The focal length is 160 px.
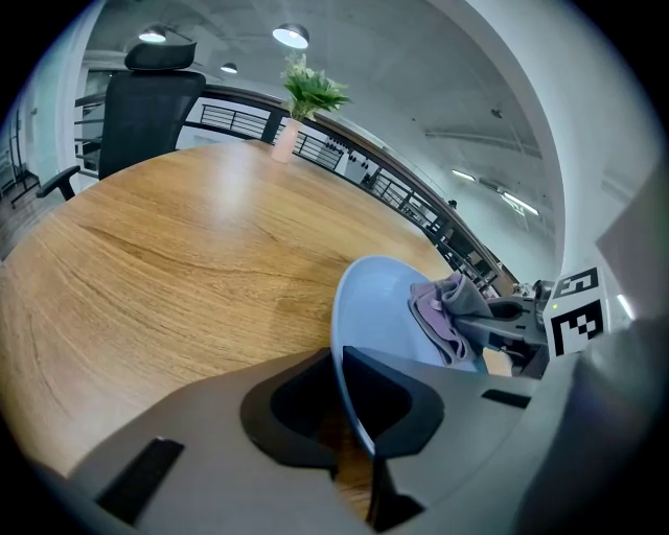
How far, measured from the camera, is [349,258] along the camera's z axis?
221 mm

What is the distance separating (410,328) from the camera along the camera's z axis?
164 mm

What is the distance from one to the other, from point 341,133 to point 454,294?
2.656 ft

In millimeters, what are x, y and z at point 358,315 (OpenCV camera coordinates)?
(23, 44, 145)

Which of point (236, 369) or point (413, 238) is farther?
point (413, 238)

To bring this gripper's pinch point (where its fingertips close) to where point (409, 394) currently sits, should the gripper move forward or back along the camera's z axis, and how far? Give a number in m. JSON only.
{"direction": "back", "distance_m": 0.059}

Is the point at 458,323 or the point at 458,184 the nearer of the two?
the point at 458,323

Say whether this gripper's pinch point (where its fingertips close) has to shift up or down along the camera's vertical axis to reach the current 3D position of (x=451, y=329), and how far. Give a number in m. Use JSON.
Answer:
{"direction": "down", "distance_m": 0.032}

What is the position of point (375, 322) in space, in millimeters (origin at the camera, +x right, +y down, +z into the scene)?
(42, 54, 150)

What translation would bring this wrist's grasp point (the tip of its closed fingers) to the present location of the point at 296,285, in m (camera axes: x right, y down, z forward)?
(-0.042, -0.037, 0.033)

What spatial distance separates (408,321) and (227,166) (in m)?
0.396

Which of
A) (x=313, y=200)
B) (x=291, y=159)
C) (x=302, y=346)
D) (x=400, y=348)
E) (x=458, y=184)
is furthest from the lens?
(x=458, y=184)

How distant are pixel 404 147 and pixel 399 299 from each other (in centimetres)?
580.1

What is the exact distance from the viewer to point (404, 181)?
2.574 ft

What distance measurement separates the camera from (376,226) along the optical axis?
403 millimetres

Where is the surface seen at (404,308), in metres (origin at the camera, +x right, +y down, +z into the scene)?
(0.086, 0.049, 0.180)

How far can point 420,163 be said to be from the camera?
4177 mm

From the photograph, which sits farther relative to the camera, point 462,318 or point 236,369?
point 462,318

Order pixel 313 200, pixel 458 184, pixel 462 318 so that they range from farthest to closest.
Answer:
pixel 458 184
pixel 313 200
pixel 462 318

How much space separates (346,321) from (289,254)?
0.299ft

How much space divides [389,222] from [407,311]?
425 mm

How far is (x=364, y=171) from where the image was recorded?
17.046ft

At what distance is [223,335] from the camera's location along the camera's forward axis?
0.084m

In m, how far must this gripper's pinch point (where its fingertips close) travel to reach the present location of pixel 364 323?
0.040

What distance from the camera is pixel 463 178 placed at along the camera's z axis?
4.010 meters

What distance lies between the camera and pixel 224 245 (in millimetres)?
130
